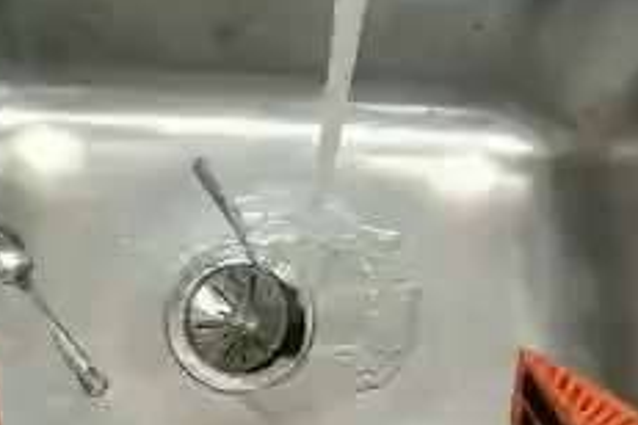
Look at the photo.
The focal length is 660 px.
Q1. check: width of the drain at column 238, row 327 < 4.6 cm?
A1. No.

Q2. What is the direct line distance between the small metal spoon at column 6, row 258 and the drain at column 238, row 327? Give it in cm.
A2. 18.9

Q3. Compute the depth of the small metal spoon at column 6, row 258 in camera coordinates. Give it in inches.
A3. 20.3

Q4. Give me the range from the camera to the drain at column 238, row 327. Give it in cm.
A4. 51.0

